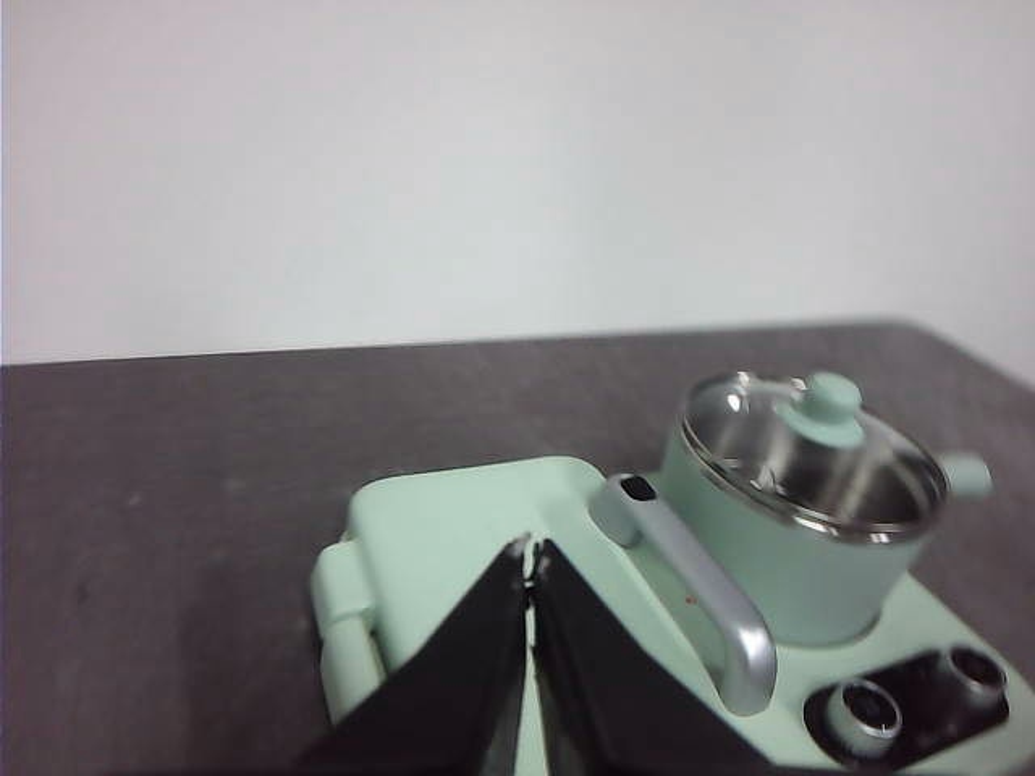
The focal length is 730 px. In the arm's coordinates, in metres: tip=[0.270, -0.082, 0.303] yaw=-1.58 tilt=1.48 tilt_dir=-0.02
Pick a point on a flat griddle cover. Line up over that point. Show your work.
Flat griddle cover: at (469, 550)
Spot straight below the gripper: below the image
Gap right in the image ≈ -0.012 m
Gap up in the image ≈ 0.224 m
Image right, in the arm's axes = (cos(yaw), sin(yaw)) = (cos(-1.58), sin(-1.58)) = (-0.009, -1.000)
Image up, in the arm's axes = (-sin(yaw), cos(yaw)) = (1.000, -0.009)
Move = gap right × image right + gap up × image up = -0.012 × (-0.009, -1.000) + 0.224 × (1.000, -0.009) = (0.224, 0.010) m
New position = tip + move = (0.270, -0.082) + (0.224, 0.010) = (0.494, -0.072) m
Length of the move = √(0.224² + 0.010²) = 0.224 m
Lined up already (within 0.02 m)? 0.224 ≥ 0.02, so no
